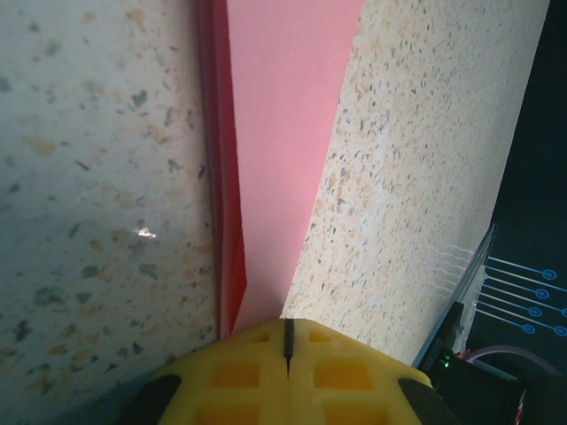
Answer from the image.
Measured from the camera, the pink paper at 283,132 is 72 mm away.
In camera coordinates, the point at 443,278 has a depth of 297 mm.
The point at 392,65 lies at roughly 111 mm from the camera.
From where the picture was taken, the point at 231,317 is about 77 mm away.
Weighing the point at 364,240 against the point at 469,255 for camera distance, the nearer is the point at 364,240.
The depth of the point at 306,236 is 97 mm.
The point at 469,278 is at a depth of 452 mm.
